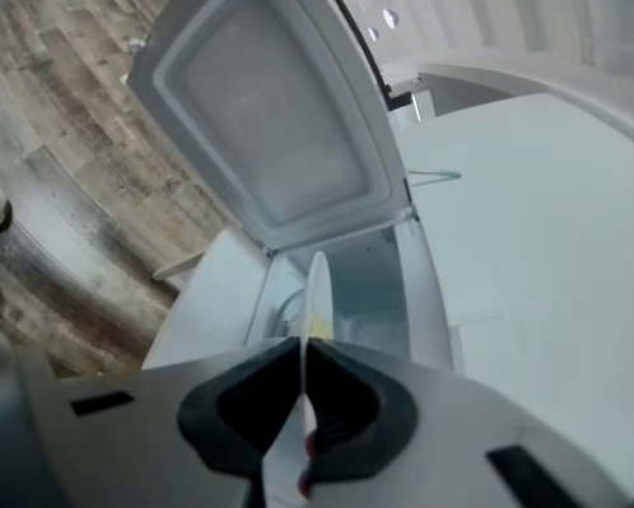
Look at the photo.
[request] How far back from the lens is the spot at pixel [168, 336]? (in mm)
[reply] From where the picture was taken, the spot at pixel [168, 336] is about 181mm away.
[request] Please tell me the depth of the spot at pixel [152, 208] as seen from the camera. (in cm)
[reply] The camera sees the spot at pixel [152, 208] at a depth of 52.0cm.
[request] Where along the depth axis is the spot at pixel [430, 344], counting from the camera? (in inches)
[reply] In this image, the depth of the spot at pixel [430, 344] is roughly 5.6in.
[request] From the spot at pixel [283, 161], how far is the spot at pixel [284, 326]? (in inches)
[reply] Between the spot at pixel [283, 161] and the spot at pixel [284, 326], the distance is 8.9in.
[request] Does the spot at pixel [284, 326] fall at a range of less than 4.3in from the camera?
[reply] No
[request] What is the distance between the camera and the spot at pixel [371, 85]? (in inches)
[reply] The spot at pixel [371, 85] sits 5.3in from the camera.
